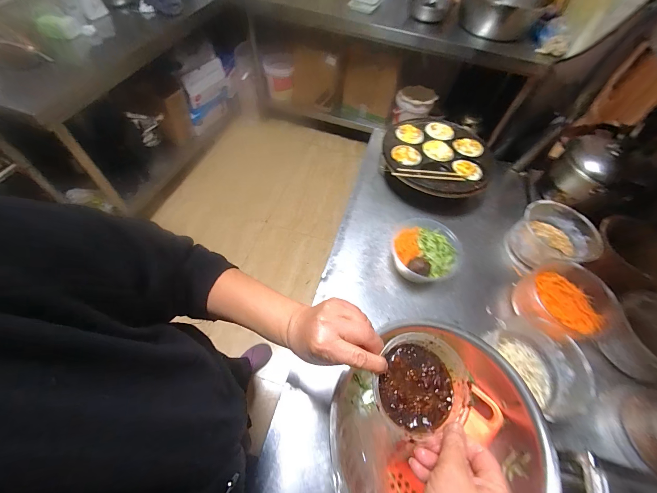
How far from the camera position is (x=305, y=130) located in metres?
2.150

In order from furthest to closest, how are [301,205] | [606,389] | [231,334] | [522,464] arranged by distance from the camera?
1. [301,205]
2. [231,334]
3. [606,389]
4. [522,464]

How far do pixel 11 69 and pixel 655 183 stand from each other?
203.8 centimetres

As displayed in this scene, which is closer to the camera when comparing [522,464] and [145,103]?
[522,464]

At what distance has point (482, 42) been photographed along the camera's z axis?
4.995ft

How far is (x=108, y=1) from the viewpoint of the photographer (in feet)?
4.422

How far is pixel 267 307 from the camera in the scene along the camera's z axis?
0.341 metres

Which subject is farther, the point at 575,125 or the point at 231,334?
the point at 231,334

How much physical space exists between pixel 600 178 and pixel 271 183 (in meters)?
1.546

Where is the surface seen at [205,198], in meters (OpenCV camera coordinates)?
(-0.737, -0.288, 1.677)

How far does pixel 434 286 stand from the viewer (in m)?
0.697

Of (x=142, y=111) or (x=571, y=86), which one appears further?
(x=142, y=111)

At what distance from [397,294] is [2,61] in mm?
1564

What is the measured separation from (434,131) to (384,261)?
463mm

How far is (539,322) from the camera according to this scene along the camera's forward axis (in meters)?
0.558

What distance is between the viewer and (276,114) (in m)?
2.121

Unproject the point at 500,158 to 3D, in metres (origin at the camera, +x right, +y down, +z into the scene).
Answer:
(0.605, -0.308, 0.985)

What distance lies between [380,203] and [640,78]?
0.681 meters

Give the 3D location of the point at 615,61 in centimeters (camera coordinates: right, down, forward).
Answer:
(67.3, -43.3, 65.6)

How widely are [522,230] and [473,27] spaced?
1.395 meters

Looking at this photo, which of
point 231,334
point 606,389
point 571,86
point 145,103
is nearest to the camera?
point 606,389

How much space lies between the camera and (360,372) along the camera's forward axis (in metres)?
0.528

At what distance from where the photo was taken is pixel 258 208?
1697 millimetres
